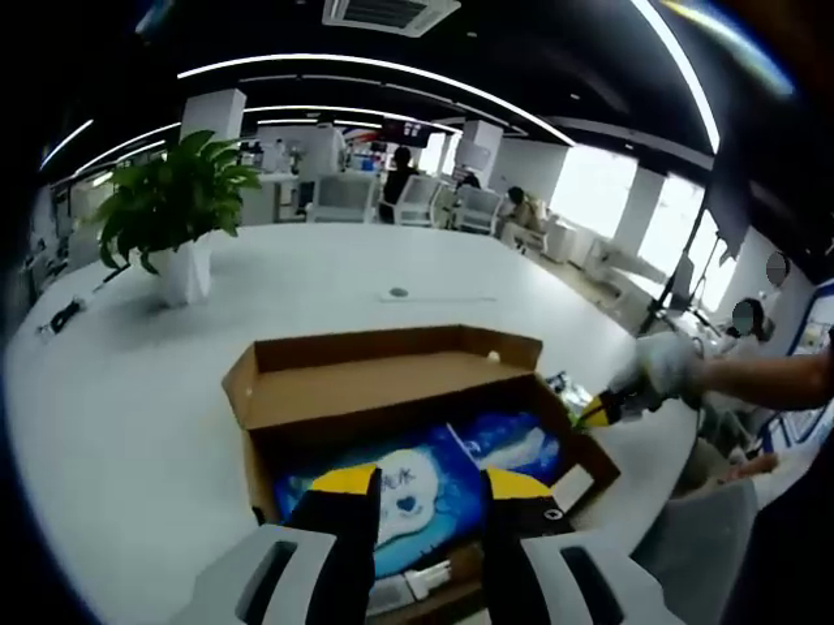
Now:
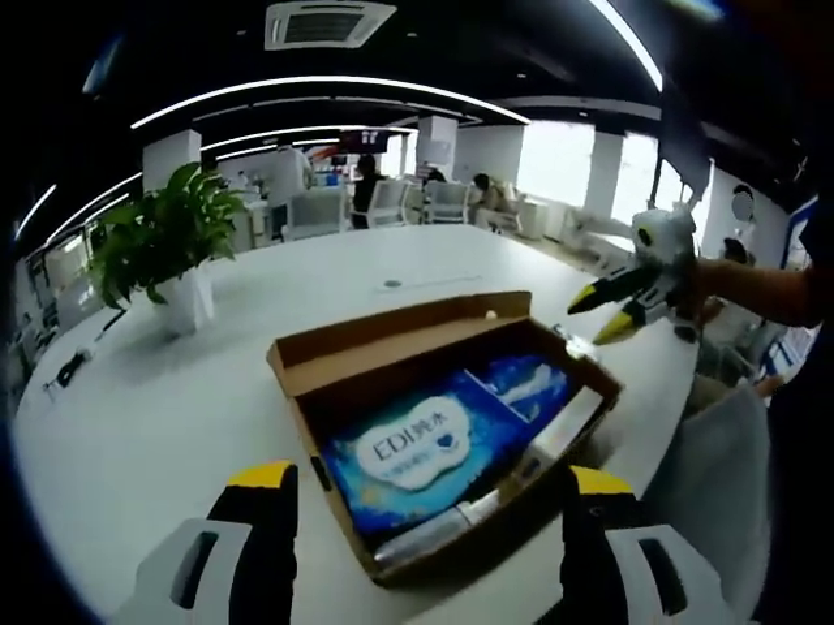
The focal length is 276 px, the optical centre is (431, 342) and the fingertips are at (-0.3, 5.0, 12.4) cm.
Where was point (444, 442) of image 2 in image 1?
[405, 505]
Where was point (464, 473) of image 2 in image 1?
[420, 542]
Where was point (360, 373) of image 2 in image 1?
[327, 414]
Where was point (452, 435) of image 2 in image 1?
[416, 499]
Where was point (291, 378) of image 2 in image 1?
[253, 402]
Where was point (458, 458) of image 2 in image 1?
[416, 525]
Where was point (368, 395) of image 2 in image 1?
[334, 434]
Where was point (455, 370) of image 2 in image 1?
[437, 422]
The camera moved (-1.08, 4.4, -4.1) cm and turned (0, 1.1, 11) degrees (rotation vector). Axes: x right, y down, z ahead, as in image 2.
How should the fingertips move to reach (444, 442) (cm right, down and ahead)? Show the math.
In image 1: (405, 505)
Lens distortion: too large to triangulate
Depth by eye ≈ 23.7 cm
Right of the camera ≈ 1.2 cm
Down from the camera ≈ 9.0 cm
From the fingertips = (right, down, depth) - fingertips = (1.2, 9.0, 23.7) - (-0.3, 5.0, 12.4) = (1.5, 4.0, 11.3) cm
Is that point where the fingertips would close? no
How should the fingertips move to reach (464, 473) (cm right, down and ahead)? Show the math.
In image 1: (420, 542)
Lens distortion: too large to triangulate
Depth by eye ≈ 21.7 cm
Right of the camera ≈ 2.8 cm
Down from the camera ≈ 11.2 cm
From the fingertips = (right, down, depth) - fingertips = (2.8, 11.2, 21.7) - (-0.3, 5.0, 12.4) = (3.1, 6.2, 9.3) cm
Is that point where the fingertips would close? no
